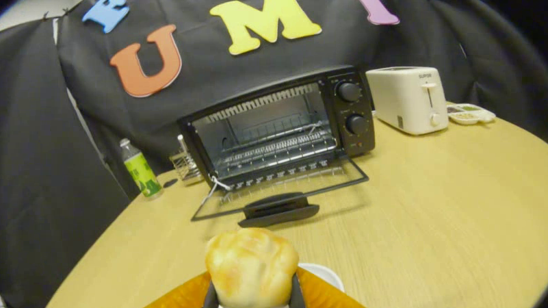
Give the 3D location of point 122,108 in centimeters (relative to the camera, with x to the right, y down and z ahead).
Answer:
(-59.4, -24.0, 73.5)

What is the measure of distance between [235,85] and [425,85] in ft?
1.923

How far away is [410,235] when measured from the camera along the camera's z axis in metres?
0.197

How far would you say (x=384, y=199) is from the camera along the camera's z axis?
0.896 feet

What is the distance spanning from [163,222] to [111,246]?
5.87 inches

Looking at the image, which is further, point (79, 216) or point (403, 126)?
point (79, 216)

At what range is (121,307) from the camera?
174 mm

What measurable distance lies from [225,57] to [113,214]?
851mm

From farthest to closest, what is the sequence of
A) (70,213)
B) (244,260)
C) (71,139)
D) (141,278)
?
(71,139), (70,213), (141,278), (244,260)

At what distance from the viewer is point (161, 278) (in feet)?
0.749

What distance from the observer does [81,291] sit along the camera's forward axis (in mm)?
208

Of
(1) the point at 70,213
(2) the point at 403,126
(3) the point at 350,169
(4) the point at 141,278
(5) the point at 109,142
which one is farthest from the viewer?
(5) the point at 109,142

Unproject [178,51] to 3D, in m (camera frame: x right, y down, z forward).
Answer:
(-0.335, -0.458, 0.705)

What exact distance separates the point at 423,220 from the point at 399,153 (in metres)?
0.209

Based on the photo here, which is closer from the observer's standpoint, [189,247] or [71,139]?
[189,247]

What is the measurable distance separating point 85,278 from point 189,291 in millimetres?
397

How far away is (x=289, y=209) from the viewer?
0.923 ft

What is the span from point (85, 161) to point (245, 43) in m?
0.824

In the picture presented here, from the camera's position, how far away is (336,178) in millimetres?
367

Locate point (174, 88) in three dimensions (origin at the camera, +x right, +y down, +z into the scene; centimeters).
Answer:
(-35.2, -28.8, 73.1)

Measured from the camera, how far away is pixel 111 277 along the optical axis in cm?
24.5

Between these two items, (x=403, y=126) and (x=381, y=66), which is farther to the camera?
(x=381, y=66)

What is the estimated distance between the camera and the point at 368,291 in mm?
148
